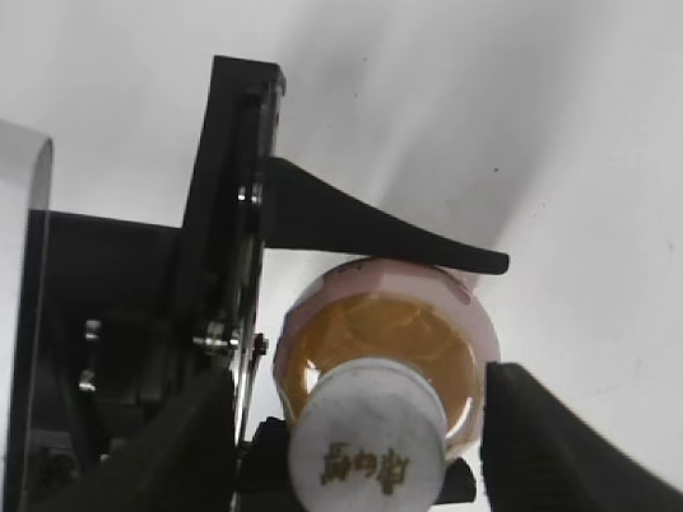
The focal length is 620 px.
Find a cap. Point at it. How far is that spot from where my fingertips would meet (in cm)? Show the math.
Where the fingertips would meet: at (360, 413), depth: about 12.1 cm
Cap: at (367, 442), depth: about 11.5 cm
Ahead = object depth - fingertip depth = 11.5 - 12.1 = -0.6 cm
Right of the fingertips: about 0.1 cm
Down from the fingertips: about 0.4 cm
Total distance = sqrt(ahead^2 + right^2 + down^2) = sqrt((-0.6)^2 + 0.1^2 + 0.4^2) = 0.7 cm
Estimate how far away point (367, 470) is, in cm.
11.6
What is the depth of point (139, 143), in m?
0.340
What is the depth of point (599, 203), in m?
0.314
